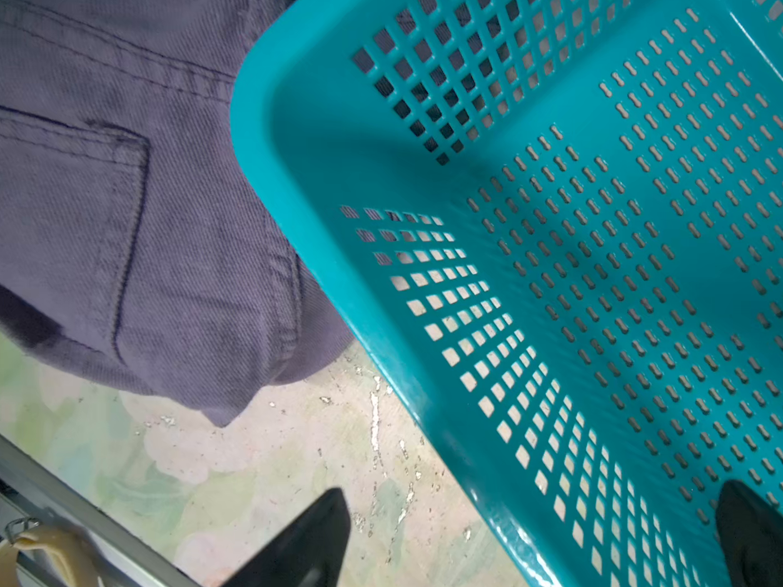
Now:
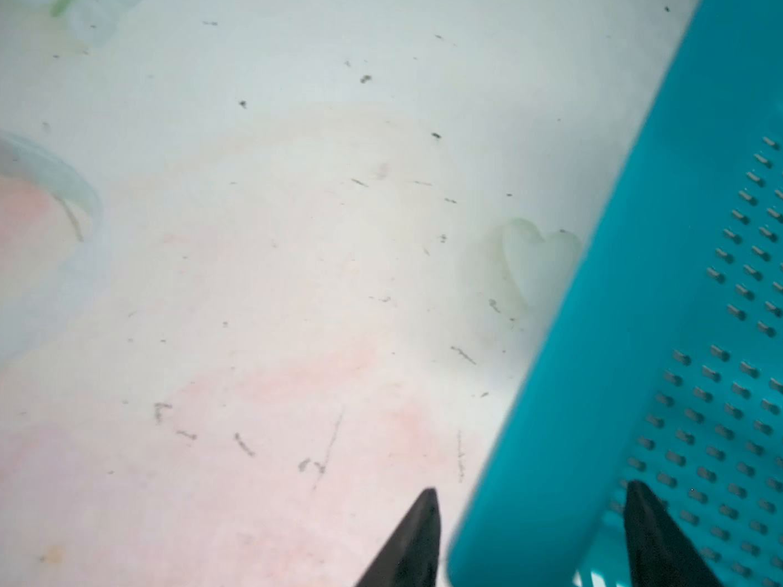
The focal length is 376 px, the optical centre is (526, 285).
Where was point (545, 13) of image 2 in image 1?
out of view
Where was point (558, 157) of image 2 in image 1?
out of view
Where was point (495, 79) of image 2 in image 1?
out of view
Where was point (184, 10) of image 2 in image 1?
out of view
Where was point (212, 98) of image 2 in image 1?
out of view
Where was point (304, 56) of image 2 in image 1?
out of view
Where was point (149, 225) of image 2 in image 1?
out of view
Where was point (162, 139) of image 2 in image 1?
out of view
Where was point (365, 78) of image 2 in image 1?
out of view
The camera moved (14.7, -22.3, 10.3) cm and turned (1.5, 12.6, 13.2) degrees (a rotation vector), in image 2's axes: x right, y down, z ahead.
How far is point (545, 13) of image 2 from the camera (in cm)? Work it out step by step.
Match in image 1: out of view, so can't triangulate
Depth by eye: about 16.0 cm
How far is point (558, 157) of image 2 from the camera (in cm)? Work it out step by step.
Match in image 1: out of view, so can't triangulate
Depth by eye: about 15.8 cm
